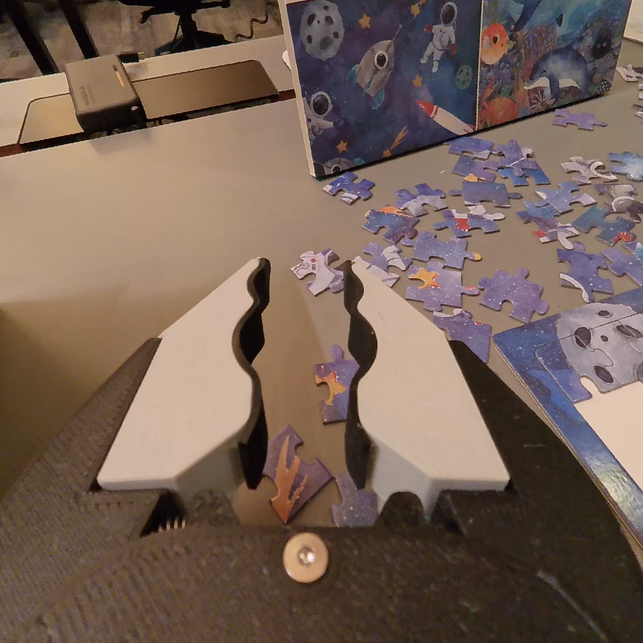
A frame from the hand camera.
Query: Farther one, the surface at (479, 602) or the puzzle tray near (543, 401)?
Result: The puzzle tray near (543, 401) sits farther back.
Query: Let me know the depth of the upright picture box near (422, 57).
Result: Roughly 26.9 cm from the viewpoint.
Query: Tell me the distance from the viewpoint to the surface at (518, 445).
Result: It's roughly 7.2 cm from the lens.
Query: Which is the closer of the two, the surface at (262, 365) or the surface at (526, 166)?
Result: Going with the surface at (262, 365).
Query: From the camera, how far is the grey table near (107, 222)?
Result: It's about 27.1 cm away.
Query: Camera distance of the surface at (511, 34)?
Result: Somewhere near 28.5 cm.
Query: How far is the surface at (478, 486) from where the picture was taken?
Result: That's 6.5 cm.
Query: Estimate the distance between the camera and the surface at (413, 105).
Result: 28.5 cm from the camera.
